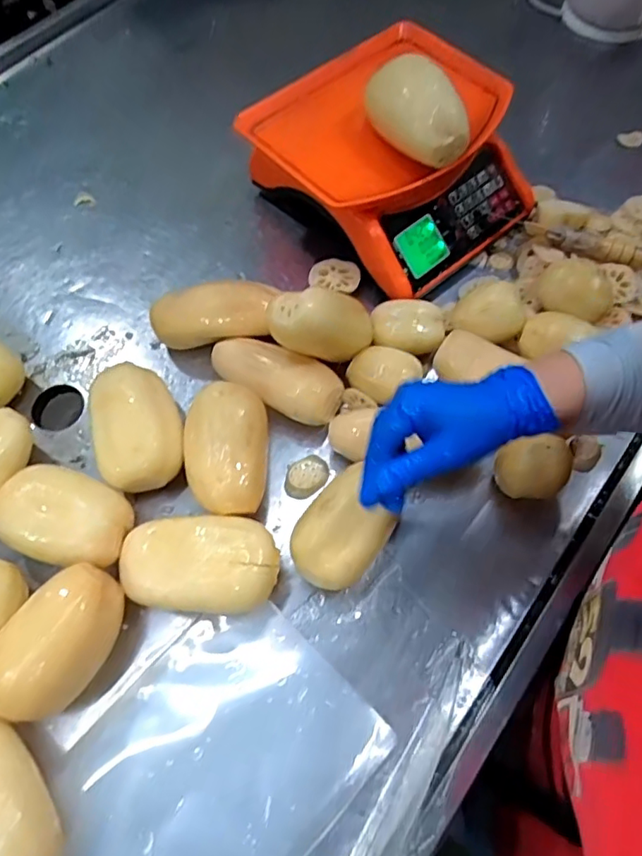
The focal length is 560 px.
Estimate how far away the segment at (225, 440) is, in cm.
55.1
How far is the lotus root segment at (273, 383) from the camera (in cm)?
61.1
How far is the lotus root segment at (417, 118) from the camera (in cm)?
61.4
